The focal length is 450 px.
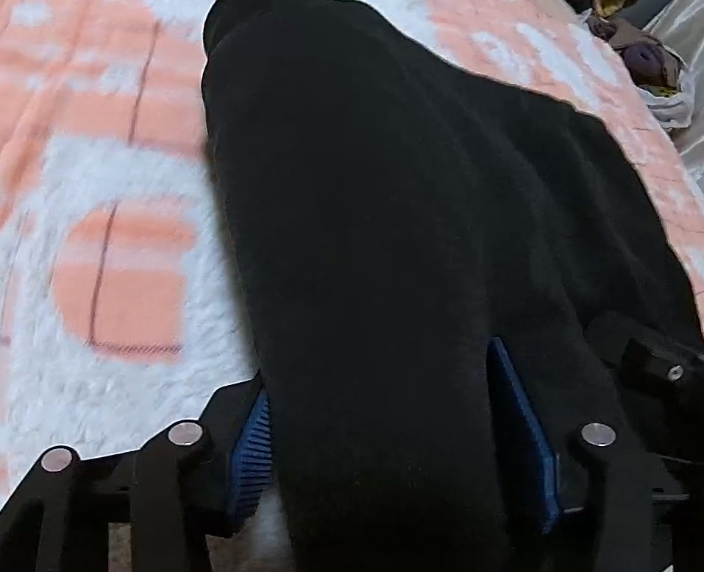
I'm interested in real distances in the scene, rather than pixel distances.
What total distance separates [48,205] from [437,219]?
4.88 inches

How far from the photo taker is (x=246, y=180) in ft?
0.399

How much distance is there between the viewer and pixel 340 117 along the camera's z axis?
0.371ft

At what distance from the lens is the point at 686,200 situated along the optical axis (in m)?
0.417

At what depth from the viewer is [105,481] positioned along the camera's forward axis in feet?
0.240

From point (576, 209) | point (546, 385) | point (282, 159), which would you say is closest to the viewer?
point (546, 385)

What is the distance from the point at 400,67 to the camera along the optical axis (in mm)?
136

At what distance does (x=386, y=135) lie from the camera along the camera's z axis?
11.8cm

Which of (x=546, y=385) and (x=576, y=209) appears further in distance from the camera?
(x=576, y=209)

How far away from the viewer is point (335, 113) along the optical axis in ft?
0.371

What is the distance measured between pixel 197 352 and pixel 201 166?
71 mm

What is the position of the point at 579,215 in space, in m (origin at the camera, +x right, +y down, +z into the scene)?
(0.088, -0.026, 0.159)

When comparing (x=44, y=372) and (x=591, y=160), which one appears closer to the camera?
(x=44, y=372)

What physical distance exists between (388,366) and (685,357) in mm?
123

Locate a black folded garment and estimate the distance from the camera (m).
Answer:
[427,211], 0.114 m

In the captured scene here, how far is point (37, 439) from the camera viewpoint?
0.098m

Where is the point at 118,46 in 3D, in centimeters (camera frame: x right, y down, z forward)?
(-10.8, -10.3, 16.3)

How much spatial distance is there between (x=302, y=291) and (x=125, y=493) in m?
0.060
